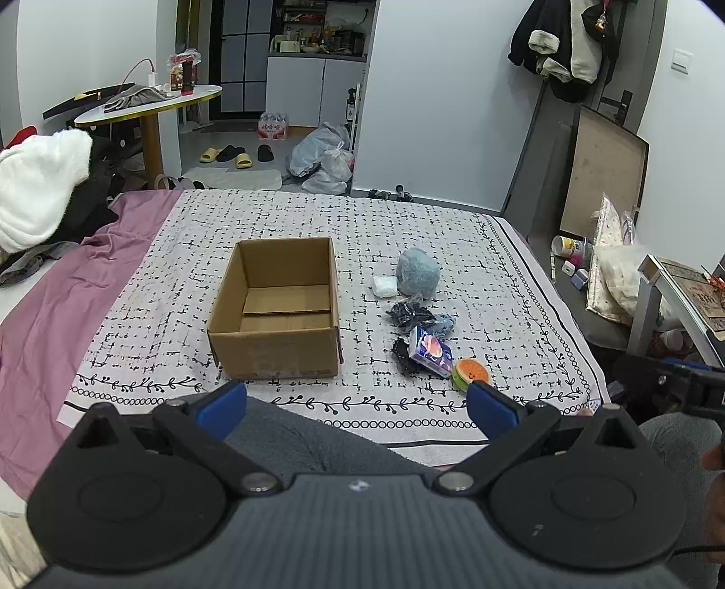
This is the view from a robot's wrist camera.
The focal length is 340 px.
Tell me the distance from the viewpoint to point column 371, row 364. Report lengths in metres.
0.461
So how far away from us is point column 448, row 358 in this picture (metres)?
0.472
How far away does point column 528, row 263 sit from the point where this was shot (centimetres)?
72.5
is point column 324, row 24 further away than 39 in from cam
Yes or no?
Yes.
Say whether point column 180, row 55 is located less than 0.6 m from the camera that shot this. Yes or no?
No.
